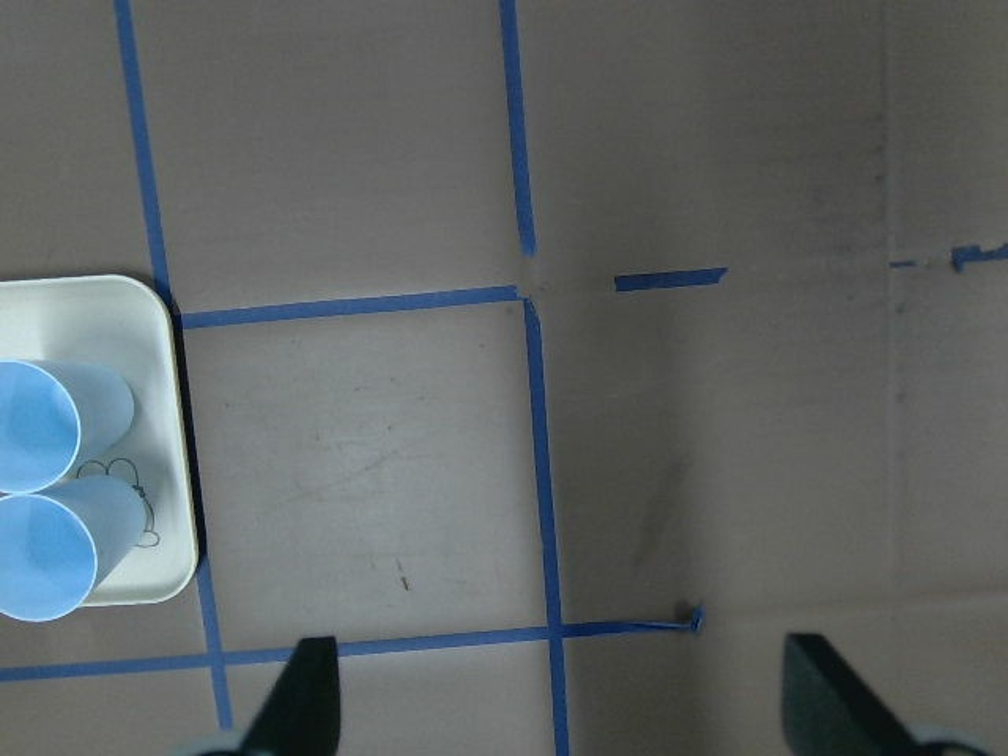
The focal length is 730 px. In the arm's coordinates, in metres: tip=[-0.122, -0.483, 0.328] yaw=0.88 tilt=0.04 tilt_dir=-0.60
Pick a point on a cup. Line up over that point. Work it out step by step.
Cup: at (68, 534)
Spot straight below the gripper: (524, 396)
Gap right in the image ≈ -0.289 m
Gap up in the image ≈ -0.079 m
Image right, in the arm's axes = (cos(yaw), sin(yaw)) = (cos(0.88), sin(0.88)) = (0.637, 0.771)
Image up, in the arm's axes = (-sin(yaw), cos(yaw)) = (-0.771, 0.637)
Move = gap right × image right + gap up × image up = -0.289 × (0.637, 0.771) + (-0.079) × (-0.771, 0.637) = (-0.123, -0.273) m
Goal = tip + move = (-0.122, -0.483) + (-0.123, -0.273) = (-0.245, -0.756) m
Distance to move = √((-0.123)² + (-0.273)²) = 0.299 m
Lined up already (within 0.02 m)? 0.299 ≥ 0.02, so no
